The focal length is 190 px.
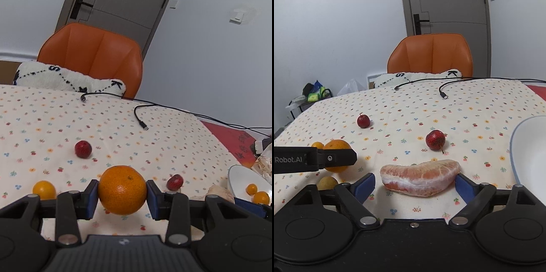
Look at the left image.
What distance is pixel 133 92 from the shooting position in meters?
0.807

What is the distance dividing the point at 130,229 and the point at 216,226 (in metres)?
0.150

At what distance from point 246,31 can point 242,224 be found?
4.046 feet

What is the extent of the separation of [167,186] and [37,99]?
0.298 meters

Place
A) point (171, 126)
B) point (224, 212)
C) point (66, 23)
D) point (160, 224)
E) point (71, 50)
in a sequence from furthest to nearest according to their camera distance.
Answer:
point (66, 23) → point (71, 50) → point (171, 126) → point (160, 224) → point (224, 212)

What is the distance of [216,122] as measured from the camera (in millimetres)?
728

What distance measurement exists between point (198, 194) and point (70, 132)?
9.32 inches

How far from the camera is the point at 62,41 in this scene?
0.720m

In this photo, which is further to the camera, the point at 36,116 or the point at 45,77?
the point at 45,77

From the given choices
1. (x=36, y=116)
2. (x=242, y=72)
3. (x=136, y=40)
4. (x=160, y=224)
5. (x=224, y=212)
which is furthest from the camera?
(x=136, y=40)

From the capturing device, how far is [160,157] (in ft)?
1.113

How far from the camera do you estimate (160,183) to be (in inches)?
11.13

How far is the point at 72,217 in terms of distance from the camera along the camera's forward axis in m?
0.073

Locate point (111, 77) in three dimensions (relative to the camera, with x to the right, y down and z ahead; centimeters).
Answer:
(-11.0, -26.7, 83.3)

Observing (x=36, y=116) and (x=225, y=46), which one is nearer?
(x=36, y=116)

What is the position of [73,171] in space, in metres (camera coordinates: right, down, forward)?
(-0.081, 0.046, 0.232)

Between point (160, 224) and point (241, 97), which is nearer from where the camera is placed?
point (160, 224)

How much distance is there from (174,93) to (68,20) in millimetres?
1046

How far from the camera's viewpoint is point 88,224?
0.178m

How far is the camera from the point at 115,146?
316 millimetres

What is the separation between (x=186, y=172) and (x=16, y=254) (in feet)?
1.056

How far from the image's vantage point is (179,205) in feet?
0.294

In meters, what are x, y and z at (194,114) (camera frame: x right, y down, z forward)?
(0.209, -0.078, 0.650)
